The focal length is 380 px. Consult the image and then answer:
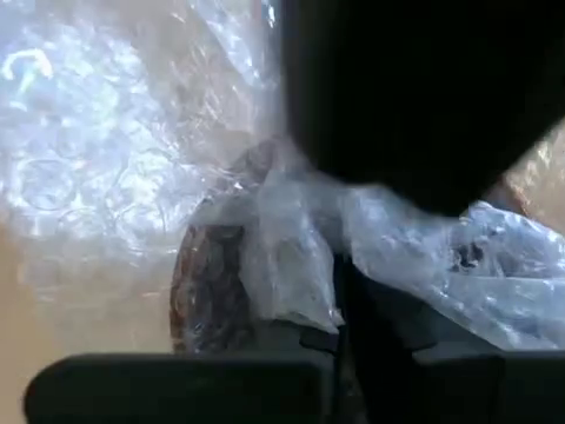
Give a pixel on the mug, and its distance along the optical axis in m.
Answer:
(210, 283), 0.116 m

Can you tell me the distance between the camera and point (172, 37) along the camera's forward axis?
181 mm

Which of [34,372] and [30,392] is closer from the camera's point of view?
[30,392]

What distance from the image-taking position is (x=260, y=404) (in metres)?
0.036

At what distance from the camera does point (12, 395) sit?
0.508 feet

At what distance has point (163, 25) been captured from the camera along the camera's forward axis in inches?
7.11

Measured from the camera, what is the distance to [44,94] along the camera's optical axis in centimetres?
17.7

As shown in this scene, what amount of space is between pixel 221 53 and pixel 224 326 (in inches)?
5.01

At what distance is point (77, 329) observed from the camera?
0.527 feet

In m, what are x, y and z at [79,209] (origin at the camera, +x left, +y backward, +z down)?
(0.086, -0.170, -0.001)

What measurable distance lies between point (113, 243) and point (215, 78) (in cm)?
8.7

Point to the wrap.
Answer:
(306, 253)

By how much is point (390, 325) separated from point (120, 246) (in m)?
0.134

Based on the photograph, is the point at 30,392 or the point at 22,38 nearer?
the point at 30,392

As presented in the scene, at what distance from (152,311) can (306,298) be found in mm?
108

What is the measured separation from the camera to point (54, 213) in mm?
168

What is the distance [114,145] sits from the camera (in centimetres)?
17.7

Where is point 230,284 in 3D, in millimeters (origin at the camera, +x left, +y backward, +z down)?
(15, -116, 22)
